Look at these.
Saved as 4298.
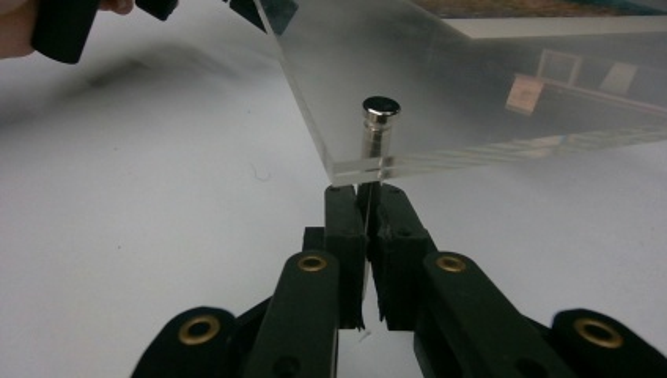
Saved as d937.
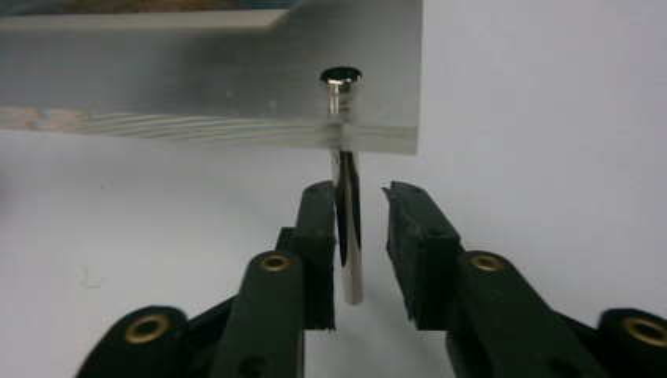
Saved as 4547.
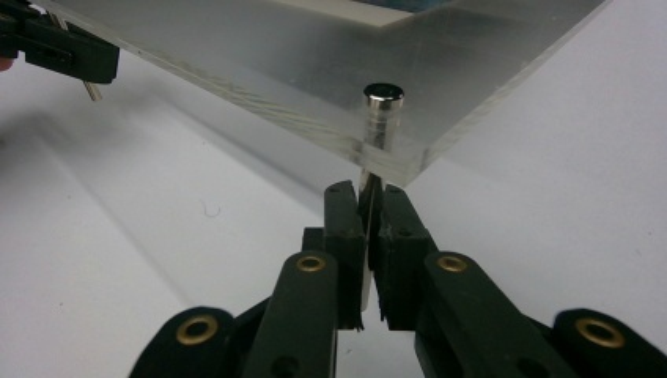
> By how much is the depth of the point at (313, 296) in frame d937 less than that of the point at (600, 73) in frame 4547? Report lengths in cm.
12.9 cm
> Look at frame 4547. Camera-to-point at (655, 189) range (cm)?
About 14.9 cm
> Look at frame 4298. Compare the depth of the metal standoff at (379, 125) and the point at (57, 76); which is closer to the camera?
The metal standoff at (379, 125)
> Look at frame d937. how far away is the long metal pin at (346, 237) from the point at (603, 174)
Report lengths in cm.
About 12.4 cm
